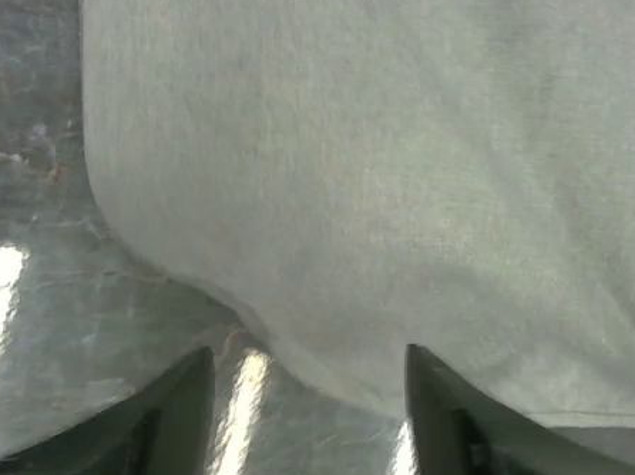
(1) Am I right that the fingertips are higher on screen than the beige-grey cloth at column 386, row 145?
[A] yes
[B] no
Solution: B
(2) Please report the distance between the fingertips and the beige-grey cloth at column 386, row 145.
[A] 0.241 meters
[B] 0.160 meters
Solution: A
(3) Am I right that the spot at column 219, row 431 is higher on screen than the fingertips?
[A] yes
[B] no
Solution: B
